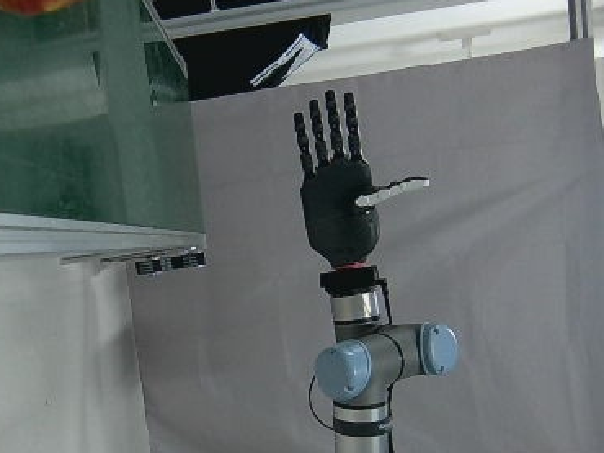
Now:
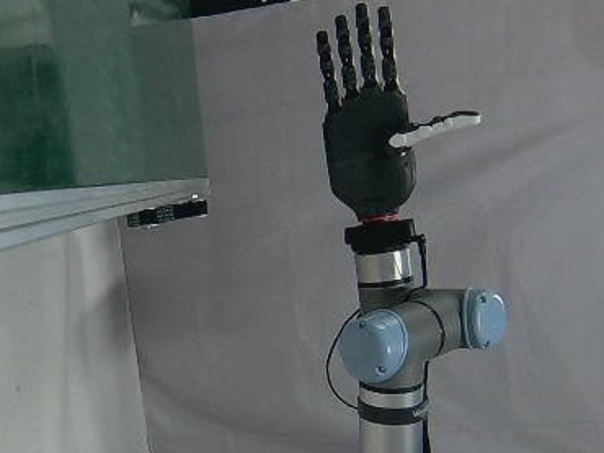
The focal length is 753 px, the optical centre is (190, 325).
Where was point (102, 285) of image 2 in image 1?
[113, 327]
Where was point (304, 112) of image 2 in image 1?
[287, 180]
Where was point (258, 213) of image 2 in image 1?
[250, 266]
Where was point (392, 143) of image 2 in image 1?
[357, 203]
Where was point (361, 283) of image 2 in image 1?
[336, 321]
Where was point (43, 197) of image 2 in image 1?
[89, 225]
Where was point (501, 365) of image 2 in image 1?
[469, 400]
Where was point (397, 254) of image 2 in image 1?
[365, 296]
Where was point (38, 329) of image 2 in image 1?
[61, 358]
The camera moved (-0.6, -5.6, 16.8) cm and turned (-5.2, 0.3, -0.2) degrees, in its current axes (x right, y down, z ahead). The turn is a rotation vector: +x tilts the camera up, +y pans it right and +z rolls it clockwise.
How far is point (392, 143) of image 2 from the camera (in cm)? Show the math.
Same point in image 1: (357, 203)
Lens distortion: small
With the camera's turn undone = (357, 203) rotated by (5.2, -0.3, 0.2) degrees = (357, 132)
Shift in x = 357 - 392 = -35 px
Pixels from centre = 357 - 190 = 167 px
Depth = (focal length * move right - pixels from centre * move ahead) / shift = (753 * (-0.6) - 167 * 16.8) / (-35) = (-451.8 - 2805.6) / (-35) = -3257.4 / (-35) = 93.1 cm
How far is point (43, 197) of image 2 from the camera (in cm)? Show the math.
Same point in image 1: (89, 225)
Lens distortion: small
With the camera's turn undone = (89, 225) rotated by (5.2, -0.3, 0.2) degrees = (84, 154)
Shift in y = 154 - 197 = -43 px
Pixels from centre = 154 - 325 = -171 px
Depth = (focal length * move down - pixels from centre * move ahead) / shift = (753 * (-5.6) - (-171) * 16.8) / (-43) = (-4216.8 - (-2872.8)) / (-43) = -1344 / (-43) = 31.3 cm
